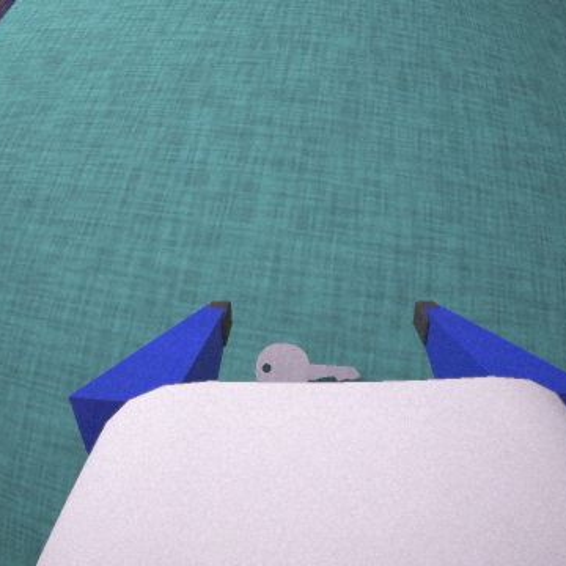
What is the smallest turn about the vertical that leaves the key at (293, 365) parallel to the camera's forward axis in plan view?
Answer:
approximately 84 deg
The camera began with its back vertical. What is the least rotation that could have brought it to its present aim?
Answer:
approximately 69 deg
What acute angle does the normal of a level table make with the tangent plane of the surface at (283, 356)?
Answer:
approximately 90 deg
